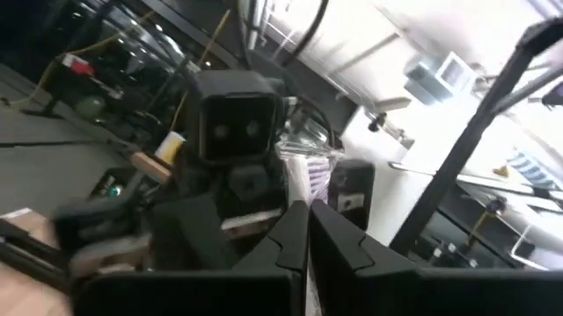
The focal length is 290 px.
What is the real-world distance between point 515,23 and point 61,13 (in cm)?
553.4

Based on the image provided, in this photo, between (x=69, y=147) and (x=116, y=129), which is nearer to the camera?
(x=69, y=147)

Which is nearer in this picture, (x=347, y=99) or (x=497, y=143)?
(x=497, y=143)

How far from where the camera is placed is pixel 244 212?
0.17 metres

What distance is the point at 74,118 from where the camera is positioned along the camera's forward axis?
4285mm

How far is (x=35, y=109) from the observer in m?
3.76

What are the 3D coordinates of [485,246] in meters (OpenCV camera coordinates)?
(3.509, 1.490, 4.904)

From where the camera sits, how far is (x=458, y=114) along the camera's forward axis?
10.634ft

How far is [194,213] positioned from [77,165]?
3745 mm

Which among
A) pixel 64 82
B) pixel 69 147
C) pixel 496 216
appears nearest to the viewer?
pixel 69 147

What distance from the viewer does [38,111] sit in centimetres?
377.0

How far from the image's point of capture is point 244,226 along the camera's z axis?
166 mm

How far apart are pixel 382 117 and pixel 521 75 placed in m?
4.26

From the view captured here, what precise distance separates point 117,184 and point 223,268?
2.50 metres

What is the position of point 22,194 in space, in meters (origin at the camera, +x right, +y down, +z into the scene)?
(-1.983, 0.257, 2.143)

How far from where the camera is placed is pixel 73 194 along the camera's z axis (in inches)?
100.53

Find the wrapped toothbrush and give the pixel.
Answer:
[307, 179]

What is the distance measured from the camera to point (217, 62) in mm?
4557
